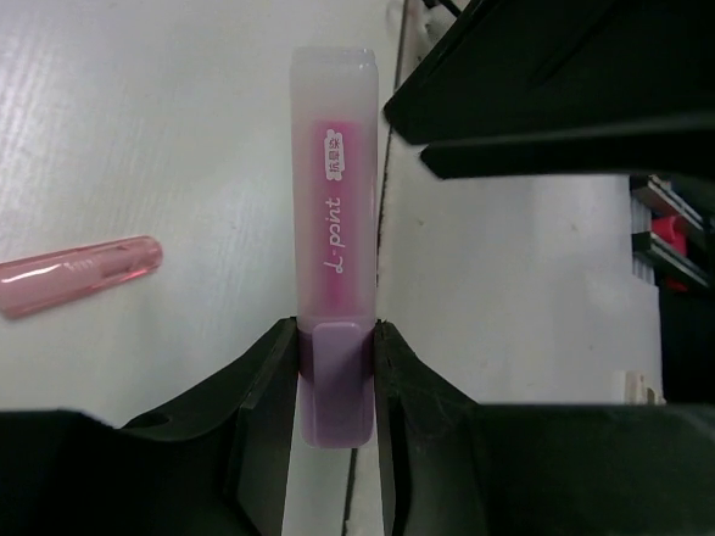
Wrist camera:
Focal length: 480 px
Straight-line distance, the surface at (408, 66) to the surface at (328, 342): 39.5 cm.
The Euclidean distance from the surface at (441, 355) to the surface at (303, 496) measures 17.3 cm.
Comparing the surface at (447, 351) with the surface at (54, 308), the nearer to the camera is the surface at (54, 308).
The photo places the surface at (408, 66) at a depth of 46.3 cm.
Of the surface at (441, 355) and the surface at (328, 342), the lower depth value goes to the surface at (328, 342).
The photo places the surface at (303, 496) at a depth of 32.9 cm.
